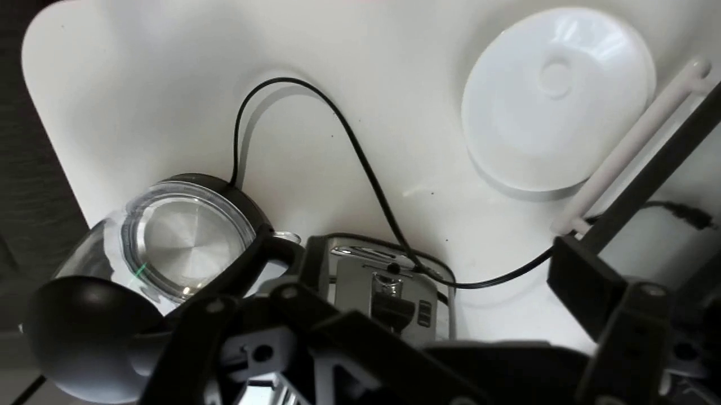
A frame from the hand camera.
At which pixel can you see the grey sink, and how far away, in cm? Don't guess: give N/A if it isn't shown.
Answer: N/A
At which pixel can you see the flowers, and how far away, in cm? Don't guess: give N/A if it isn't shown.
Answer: N/A
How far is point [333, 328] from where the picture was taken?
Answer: around 9.3 centimetres
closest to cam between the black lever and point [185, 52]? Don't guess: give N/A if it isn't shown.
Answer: the black lever
